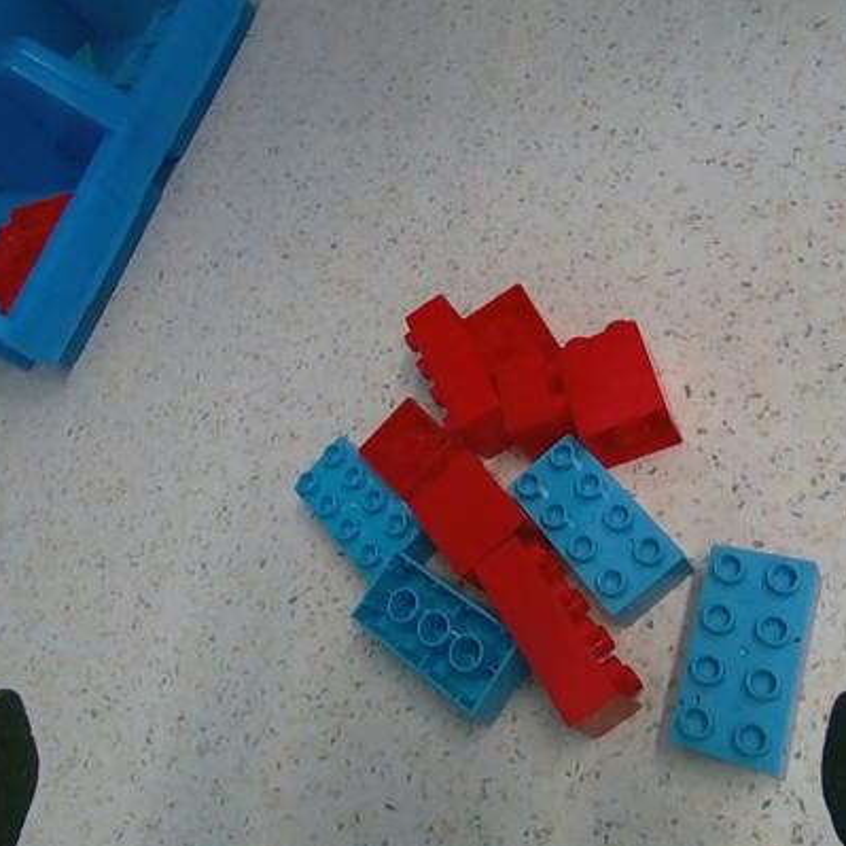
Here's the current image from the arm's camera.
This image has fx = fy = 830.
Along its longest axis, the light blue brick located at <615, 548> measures 65 millimeters.
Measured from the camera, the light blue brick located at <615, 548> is 279 millimeters away.
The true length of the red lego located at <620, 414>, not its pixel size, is 47 millimeters.
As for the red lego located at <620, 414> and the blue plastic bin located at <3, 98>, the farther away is the blue plastic bin.
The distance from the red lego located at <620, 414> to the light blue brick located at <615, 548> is 46 millimeters.
